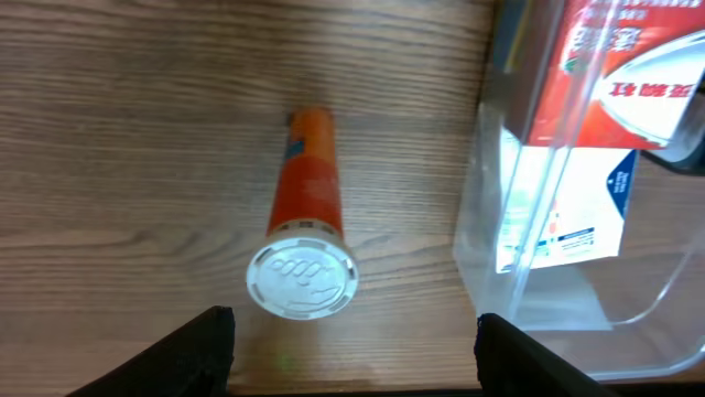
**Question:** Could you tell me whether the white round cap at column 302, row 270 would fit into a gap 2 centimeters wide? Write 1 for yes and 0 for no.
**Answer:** 0

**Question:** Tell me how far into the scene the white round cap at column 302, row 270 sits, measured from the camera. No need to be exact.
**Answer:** Roughly 11 centimeters

